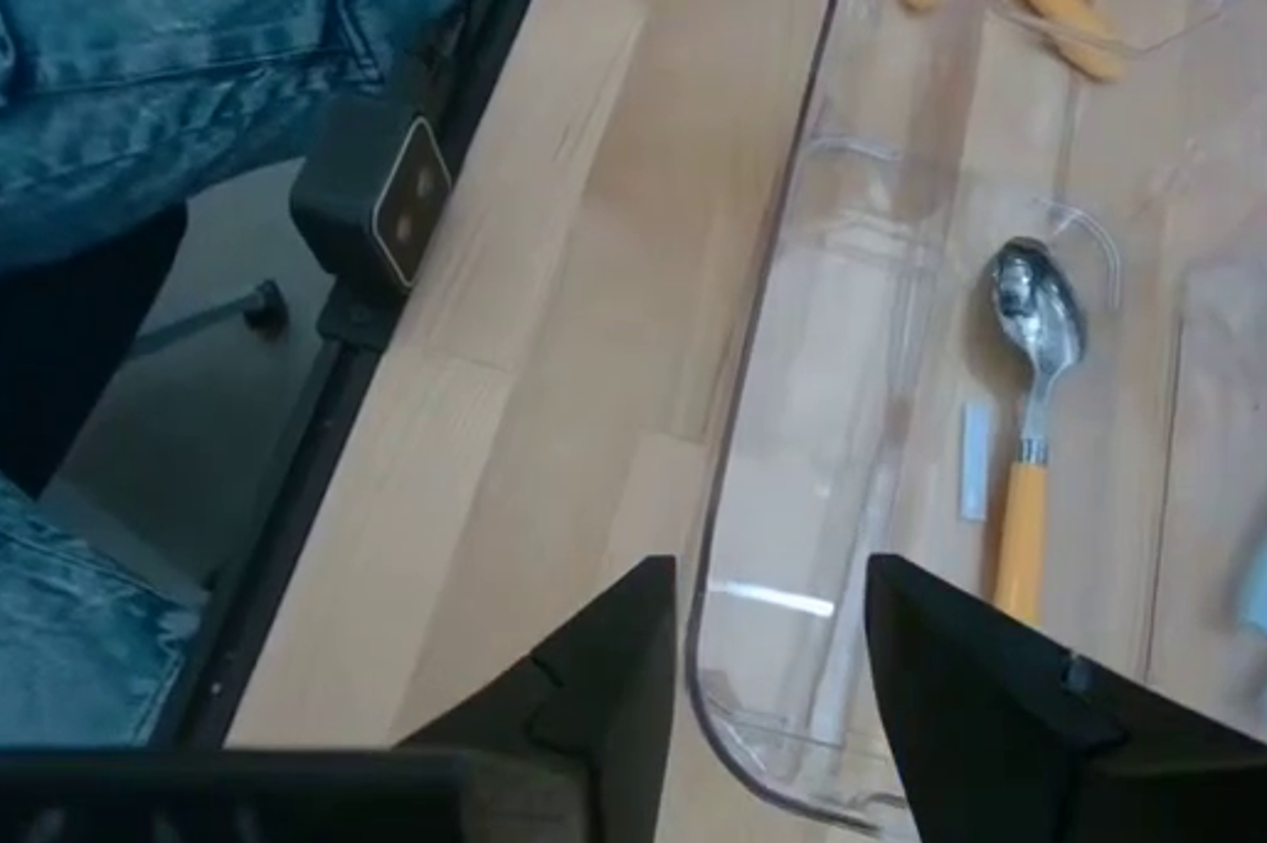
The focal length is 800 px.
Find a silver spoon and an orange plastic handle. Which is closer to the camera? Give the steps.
Silver spoon: at (1036, 299), depth: about 29.9 cm
Orange plastic handle: at (1019, 575), depth: about 26.9 cm
Depths: 26.9 < 29.9
Closer to the camera: orange plastic handle
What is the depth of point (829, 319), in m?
0.297
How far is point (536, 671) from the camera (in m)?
0.070
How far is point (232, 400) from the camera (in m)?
1.012
